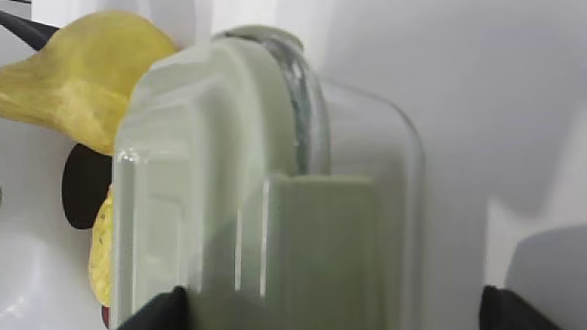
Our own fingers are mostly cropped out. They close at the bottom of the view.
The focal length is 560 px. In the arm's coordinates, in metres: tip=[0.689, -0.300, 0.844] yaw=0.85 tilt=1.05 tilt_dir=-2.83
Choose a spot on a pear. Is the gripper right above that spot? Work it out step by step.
Pear: at (74, 86)
Spot straight below the gripper: (331, 325)
Offset right in the image ≈ -0.196 m
Offset up in the image ≈ 0.090 m
Image right, in the arm's axes = (cos(yaw), sin(yaw)) = (cos(0.85), sin(0.85)) = (0.660, 0.751)
Image up, in the arm's axes = (-sin(yaw), cos(yaw)) = (-0.751, 0.660)
Move = offset right × image right + offset up × image up = -0.196 × (0.660, 0.751) + 0.090 × (-0.751, 0.660) = (-0.197, -0.088) m
Goal = tip + move = (0.689, -0.300) + (-0.197, -0.088) = (0.492, -0.388) m
Length of the move = √((-0.197)² + (-0.088)²) = 0.216 m
Lined up (within 0.02 m)? 0.216 ≥ 0.02, so no
